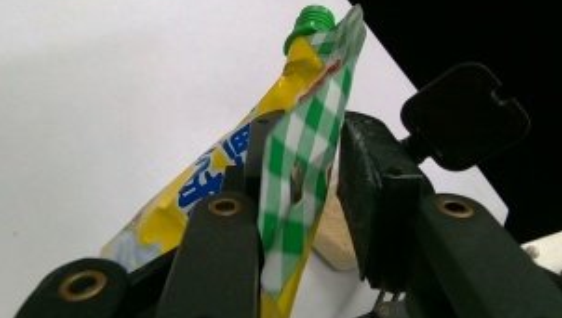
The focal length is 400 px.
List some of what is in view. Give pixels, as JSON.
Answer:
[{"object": "green cap", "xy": [309, 17]}, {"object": "pouch", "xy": [298, 186]}]

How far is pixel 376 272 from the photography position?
0.275 ft

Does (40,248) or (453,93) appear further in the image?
(453,93)

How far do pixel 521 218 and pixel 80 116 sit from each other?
138.1cm

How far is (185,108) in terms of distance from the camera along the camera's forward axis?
315 millimetres

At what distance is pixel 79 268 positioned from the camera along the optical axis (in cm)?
6.0

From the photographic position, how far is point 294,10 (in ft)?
1.54

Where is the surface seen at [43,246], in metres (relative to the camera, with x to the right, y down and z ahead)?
(-0.130, 0.048, 0.219)

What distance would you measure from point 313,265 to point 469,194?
0.971 feet

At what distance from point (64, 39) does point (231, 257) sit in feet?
0.92

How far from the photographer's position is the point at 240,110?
0.35 meters

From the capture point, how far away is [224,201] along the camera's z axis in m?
0.08

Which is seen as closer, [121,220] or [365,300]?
[121,220]

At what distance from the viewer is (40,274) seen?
0.698 feet

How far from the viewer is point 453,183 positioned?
0.51 metres

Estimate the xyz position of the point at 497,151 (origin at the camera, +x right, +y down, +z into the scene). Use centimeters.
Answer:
(16.2, -0.6, 30.3)

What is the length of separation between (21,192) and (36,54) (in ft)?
0.32

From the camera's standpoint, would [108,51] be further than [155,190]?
Yes
